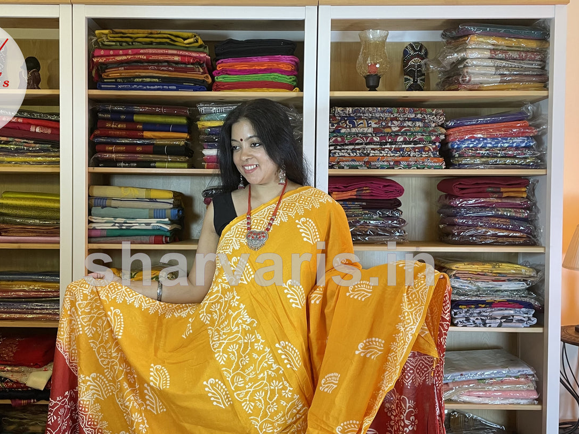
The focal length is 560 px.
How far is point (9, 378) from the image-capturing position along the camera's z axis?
96.4 inches

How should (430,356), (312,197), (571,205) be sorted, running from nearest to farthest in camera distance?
(430,356) → (312,197) → (571,205)

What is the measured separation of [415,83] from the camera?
2580mm

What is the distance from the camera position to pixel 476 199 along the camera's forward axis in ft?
8.46

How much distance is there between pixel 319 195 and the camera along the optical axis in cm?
202

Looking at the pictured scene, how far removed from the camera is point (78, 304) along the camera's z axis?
180 centimetres

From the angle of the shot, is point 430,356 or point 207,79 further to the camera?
point 207,79

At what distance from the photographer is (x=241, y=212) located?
207 cm

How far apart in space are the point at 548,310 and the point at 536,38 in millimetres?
1185

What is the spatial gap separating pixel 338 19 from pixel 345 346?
1458 mm

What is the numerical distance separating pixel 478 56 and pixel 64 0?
1788 millimetres

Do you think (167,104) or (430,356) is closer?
(430,356)

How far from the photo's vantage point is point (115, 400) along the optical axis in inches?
69.7

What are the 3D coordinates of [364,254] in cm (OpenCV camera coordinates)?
(38, 20, 289)

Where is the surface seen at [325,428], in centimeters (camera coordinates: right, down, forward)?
(10, 58, 154)

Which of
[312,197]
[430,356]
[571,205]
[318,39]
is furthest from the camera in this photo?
[571,205]

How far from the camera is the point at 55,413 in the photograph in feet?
5.80

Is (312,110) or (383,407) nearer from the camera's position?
(383,407)

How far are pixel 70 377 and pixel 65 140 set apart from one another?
106cm

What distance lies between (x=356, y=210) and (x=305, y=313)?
2.87 feet

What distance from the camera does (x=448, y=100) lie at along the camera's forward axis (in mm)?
2592

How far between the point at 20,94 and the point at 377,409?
2.00 meters

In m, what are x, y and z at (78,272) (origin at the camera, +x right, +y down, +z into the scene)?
(-0.93, 0.24, 2.40)
